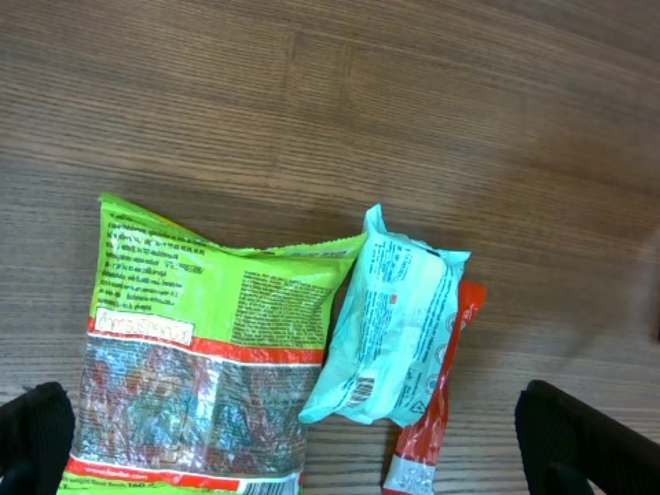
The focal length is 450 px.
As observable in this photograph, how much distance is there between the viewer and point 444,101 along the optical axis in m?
0.30

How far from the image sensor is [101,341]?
0.723 feet

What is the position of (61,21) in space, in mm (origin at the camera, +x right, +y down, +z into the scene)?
(-141, -118, 222)

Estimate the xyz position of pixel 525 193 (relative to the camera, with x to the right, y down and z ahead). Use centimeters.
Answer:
(13.7, -3.8, 32.4)

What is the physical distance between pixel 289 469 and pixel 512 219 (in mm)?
221

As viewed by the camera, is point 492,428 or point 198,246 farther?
point 492,428

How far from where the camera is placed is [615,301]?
0.36 meters

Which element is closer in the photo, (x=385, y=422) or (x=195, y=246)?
(x=195, y=246)

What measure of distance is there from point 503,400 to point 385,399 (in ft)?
0.39

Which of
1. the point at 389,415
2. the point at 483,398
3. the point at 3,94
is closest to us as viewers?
the point at 3,94

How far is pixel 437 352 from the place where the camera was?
262 millimetres

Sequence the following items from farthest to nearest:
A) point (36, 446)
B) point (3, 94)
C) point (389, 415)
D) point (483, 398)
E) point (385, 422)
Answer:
point (483, 398) → point (385, 422) → point (389, 415) → point (3, 94) → point (36, 446)

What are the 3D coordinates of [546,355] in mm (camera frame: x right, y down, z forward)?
(157, 79, 337)

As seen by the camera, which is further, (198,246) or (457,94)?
(457,94)

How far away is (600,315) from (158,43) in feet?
1.18

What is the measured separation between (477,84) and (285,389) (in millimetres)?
234

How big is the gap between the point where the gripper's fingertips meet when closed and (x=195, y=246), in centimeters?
14.6

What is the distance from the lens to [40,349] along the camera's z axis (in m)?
0.22

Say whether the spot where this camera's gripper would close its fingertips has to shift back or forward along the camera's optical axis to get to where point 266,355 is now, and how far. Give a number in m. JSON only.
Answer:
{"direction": "forward", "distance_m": 0.141}

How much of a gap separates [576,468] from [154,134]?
0.772 ft

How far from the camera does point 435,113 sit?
0.30 m

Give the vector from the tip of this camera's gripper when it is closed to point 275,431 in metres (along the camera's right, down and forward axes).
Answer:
(-0.022, 0.066, 0.146)

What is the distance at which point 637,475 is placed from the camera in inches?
2.61

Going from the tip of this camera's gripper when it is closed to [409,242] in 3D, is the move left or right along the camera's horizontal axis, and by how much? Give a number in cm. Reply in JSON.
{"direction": "right", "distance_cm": 5.2}

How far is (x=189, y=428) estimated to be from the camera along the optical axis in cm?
22.9

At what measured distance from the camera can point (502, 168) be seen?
0.32 metres

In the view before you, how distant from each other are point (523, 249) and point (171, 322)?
24.3 centimetres
